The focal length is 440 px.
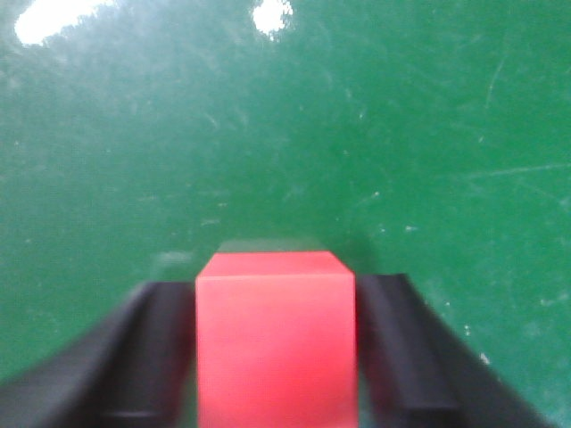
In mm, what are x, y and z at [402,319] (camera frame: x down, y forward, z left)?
(26, 92, -27)

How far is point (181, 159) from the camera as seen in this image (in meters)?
0.14

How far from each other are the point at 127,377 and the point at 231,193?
0.216 feet

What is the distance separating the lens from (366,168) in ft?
0.45

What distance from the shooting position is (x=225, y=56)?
136mm

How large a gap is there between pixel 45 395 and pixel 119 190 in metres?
0.08

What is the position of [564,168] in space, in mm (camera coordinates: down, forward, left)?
(-8, 139, -90)

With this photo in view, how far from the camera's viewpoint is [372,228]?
0.449 ft

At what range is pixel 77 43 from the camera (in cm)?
13.4

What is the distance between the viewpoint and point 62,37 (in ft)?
0.44

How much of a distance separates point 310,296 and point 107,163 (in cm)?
7.6

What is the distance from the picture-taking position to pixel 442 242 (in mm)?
138

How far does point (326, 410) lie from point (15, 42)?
13.4cm

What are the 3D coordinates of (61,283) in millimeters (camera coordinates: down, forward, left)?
(27, 134, 65)

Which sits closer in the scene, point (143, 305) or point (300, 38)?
point (143, 305)

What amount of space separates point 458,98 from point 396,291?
0.230 ft

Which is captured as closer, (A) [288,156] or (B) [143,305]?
(B) [143,305]

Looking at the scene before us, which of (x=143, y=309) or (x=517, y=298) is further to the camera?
(x=517, y=298)

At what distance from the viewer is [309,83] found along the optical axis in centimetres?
13.7

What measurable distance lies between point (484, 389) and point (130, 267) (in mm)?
100

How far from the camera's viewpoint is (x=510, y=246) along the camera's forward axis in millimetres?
138
